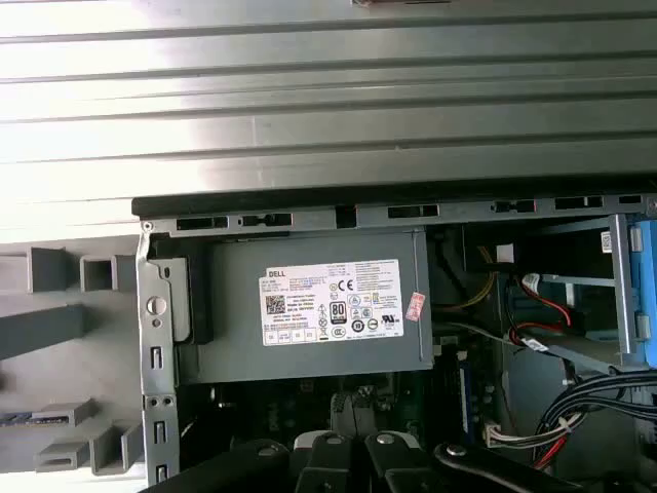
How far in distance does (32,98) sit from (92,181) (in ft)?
0.33

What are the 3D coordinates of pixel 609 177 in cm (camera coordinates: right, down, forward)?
(15.3, -4.1, 21.8)

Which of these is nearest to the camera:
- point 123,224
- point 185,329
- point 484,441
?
point 185,329

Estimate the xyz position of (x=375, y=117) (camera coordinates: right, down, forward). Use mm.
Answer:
(46, -128, 388)

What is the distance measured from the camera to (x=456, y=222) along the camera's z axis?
0.718 ft

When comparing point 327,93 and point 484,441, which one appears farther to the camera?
point 327,93

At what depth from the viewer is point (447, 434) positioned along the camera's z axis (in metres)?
0.36

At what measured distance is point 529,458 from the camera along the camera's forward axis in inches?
13.72

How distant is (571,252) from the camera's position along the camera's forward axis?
273mm

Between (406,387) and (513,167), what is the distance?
23.1 centimetres

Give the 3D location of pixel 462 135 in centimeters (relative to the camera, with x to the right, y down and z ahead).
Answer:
(13.0, -11.2, 38.8)

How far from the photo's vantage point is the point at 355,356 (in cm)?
22.4

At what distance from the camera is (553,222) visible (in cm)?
29.2

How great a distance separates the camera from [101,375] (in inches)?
14.55

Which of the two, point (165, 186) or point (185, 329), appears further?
point (165, 186)

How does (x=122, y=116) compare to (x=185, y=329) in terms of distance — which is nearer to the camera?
(x=185, y=329)

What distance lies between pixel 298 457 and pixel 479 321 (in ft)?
0.98

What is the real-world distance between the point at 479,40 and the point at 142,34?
32.6 cm

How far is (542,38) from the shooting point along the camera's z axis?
392 millimetres

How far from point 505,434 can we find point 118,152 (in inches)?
17.48

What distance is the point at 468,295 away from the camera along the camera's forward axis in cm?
37.7

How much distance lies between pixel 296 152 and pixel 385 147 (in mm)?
85

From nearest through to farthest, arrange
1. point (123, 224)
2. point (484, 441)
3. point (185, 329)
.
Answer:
point (185, 329) < point (484, 441) < point (123, 224)
